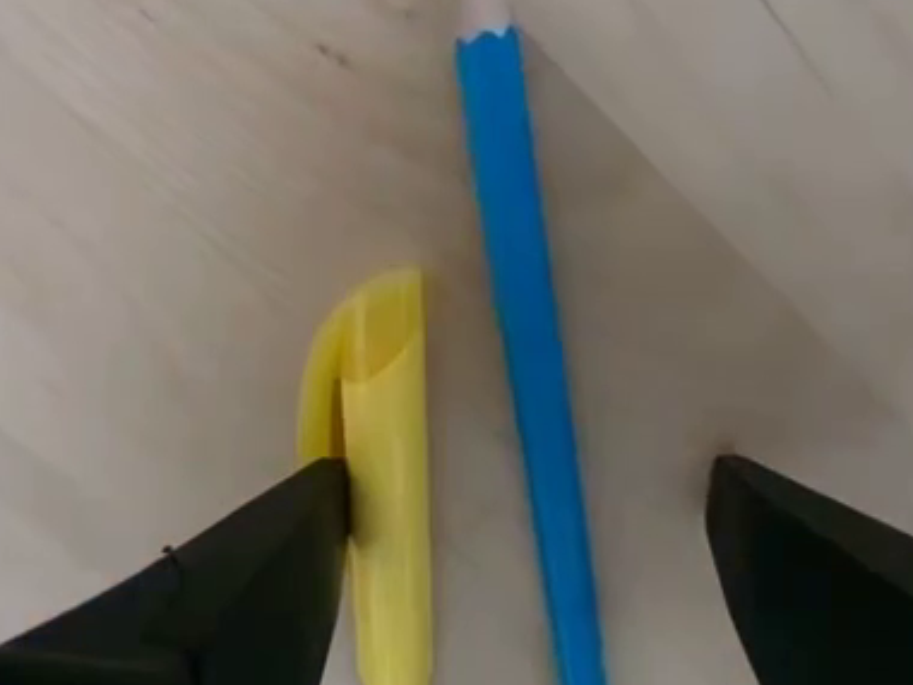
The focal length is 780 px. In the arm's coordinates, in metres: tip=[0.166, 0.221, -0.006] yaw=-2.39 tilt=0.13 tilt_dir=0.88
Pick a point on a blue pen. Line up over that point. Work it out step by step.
Blue pen: at (517, 330)
Spot straight below the gripper: (525, 485)
Error right in the image ≈ -0.001 m
Error up in the image ≈ 0.023 m
Image right, in the arm's axes = (cos(yaw), sin(yaw)) = (cos(-2.39), sin(-2.39)) = (-0.731, -0.683)
Image up, in the arm's axes = (-sin(yaw), cos(yaw)) = (0.683, -0.731)
Move = error right × image right + error up × image up = -0.001 × (-0.731, -0.683) + 0.023 × (0.683, -0.731) = (0.016, -0.016) m
Goal = tip + move = (0.166, 0.221) + (0.016, -0.016) = (0.182, 0.205) m
Length of the move = √(0.016² + (-0.016)²) = 0.023 m
Lined up to begin with (within 0.02 m)? 0.023 ≥ 0.02, so no
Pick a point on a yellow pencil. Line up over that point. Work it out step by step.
Yellow pencil: at (371, 472)
Spot straight below the gripper: (525, 485)
Error right in the image ≈ -0.021 m
Error up in the image ≈ 0.003 m
Image right, in the arm's axes = (cos(yaw), sin(yaw)) = (cos(-2.39), sin(-2.39)) = (-0.731, -0.683)
Image up, in the arm's axes = (-sin(yaw), cos(yaw)) = (0.683, -0.731)
Move = error right × image right + error up × image up = -0.021 × (-0.731, -0.683) + 0.003 × (0.683, -0.731) = (0.017, 0.012) m
Goal = tip + move = (0.166, 0.221) + (0.017, 0.012) = (0.183, 0.233) m
Length of the move = √(0.017² + 0.012²) = 0.021 m
Lined up to begin with (within 0.02 m)? 0.021 ≥ 0.02, so no
